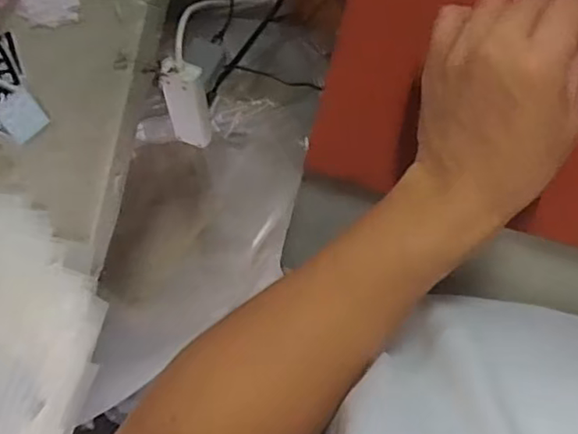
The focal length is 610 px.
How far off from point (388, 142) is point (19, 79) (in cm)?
35.8

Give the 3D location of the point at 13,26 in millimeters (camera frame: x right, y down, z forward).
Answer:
(-240, -168, 556)

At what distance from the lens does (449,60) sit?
30.1cm

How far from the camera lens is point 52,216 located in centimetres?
58.0

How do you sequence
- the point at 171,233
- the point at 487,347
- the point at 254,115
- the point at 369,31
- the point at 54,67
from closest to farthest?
the point at 487,347
the point at 369,31
the point at 54,67
the point at 254,115
the point at 171,233

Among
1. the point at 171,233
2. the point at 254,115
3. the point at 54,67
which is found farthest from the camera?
the point at 171,233

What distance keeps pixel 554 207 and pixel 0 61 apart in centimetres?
48.6

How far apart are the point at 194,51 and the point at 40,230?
23.3 centimetres

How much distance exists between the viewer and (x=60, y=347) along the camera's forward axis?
59.2cm

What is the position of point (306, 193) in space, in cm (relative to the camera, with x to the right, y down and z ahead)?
(1.3, -1.7, 42.2)

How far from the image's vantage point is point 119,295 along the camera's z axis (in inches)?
35.73

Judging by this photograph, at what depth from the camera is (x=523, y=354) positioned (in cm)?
29.9

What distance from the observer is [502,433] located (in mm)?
231

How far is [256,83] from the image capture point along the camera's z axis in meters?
1.049

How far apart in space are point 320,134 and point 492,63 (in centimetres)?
13.5

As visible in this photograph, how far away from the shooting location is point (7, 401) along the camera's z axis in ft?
2.012

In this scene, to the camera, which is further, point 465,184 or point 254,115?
point 254,115

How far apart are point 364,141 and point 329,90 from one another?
0.134 feet

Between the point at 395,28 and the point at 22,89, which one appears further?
the point at 22,89

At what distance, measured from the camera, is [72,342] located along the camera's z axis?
0.589 metres

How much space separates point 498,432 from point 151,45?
1.516 ft

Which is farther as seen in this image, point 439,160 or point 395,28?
point 395,28

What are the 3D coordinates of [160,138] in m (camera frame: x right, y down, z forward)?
(-0.195, -0.121, 0.955)
